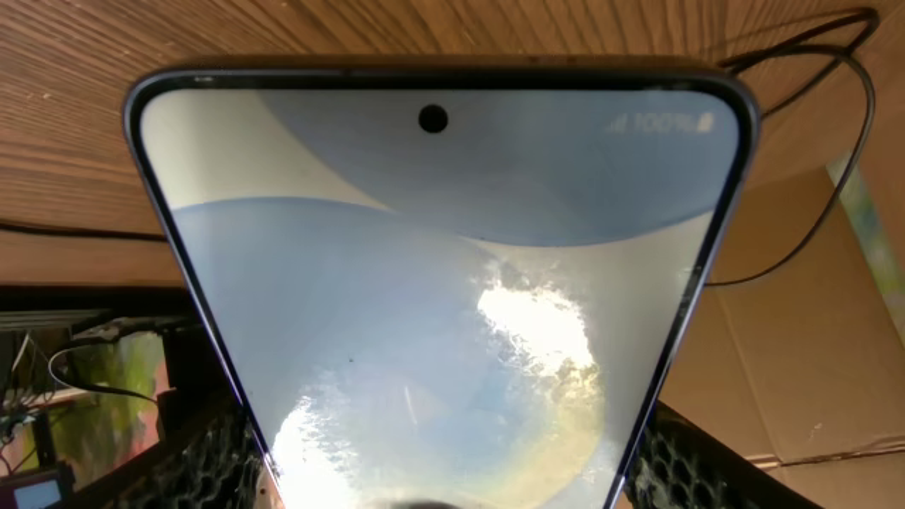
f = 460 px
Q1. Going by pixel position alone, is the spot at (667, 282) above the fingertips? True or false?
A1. True.

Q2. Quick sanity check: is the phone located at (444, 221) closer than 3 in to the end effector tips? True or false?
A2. True.

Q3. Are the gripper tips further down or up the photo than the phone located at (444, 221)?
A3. Down.

